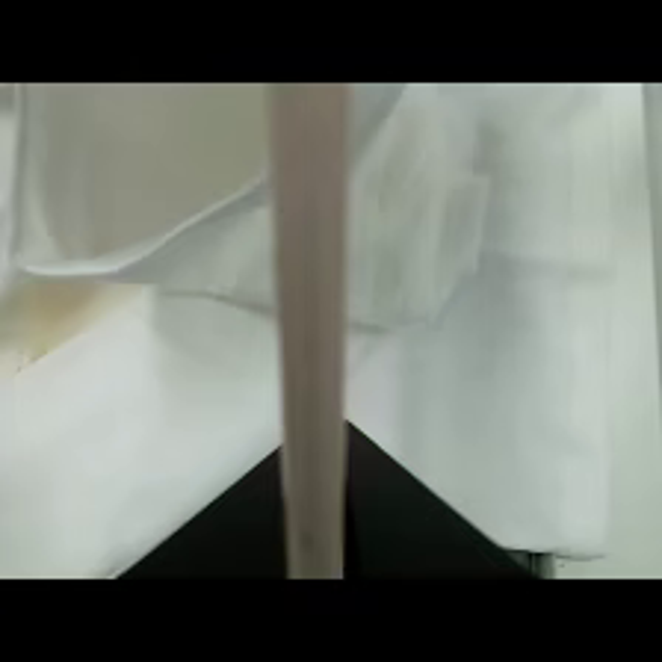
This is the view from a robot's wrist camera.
Question: What is the distance between the camera and pixel (175, 220)?
Answer: 28.1 cm

Question: If I'm looking through this camera, how far away is pixel (477, 270)?
Answer: 31.6 cm

Question: Is pixel (583, 497) farther from the camera than pixel (107, 249), or is it the other way around?
Answer: pixel (583, 497)

